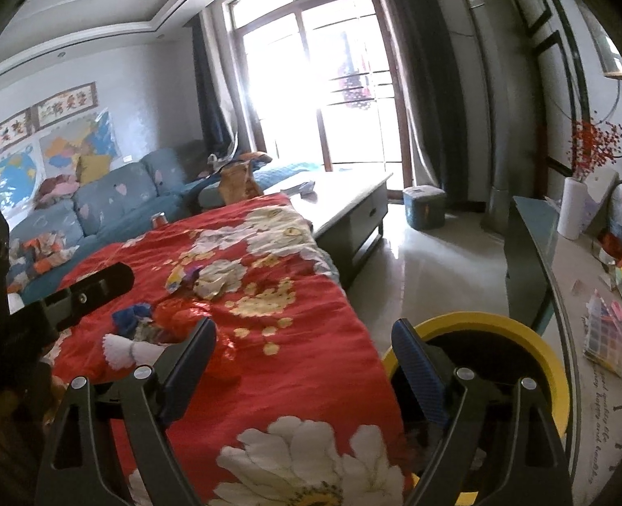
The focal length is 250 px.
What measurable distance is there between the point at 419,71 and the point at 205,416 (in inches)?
78.30

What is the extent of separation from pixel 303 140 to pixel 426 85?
1459mm

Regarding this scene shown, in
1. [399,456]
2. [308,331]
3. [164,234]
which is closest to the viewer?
[399,456]

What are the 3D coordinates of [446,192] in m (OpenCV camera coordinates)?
(1.038, -0.462, 1.683)

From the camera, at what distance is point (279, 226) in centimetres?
53.5

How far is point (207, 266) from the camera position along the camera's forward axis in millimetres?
432

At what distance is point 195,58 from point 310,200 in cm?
258.2

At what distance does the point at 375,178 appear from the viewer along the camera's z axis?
1412 millimetres

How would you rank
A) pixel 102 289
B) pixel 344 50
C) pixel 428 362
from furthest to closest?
pixel 344 50 > pixel 102 289 > pixel 428 362

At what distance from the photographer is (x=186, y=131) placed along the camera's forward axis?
112.55 inches

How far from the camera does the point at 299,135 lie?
8.125 feet

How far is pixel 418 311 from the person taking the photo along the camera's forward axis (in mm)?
1021

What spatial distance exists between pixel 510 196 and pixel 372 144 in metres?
1.360

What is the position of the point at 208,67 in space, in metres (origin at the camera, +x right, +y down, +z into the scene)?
(-1.145, -2.108, 2.094)

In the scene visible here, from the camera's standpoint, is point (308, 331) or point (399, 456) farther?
point (308, 331)

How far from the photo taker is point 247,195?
3.577 feet

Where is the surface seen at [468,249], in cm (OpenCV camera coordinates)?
(96.8, -2.3, 132.9)

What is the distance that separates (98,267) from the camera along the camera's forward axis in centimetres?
55.7

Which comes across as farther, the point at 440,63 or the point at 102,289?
the point at 440,63

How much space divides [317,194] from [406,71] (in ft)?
3.819

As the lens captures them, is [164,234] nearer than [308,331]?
No

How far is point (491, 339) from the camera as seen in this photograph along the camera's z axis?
28.2 cm

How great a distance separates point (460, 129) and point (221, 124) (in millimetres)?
2309
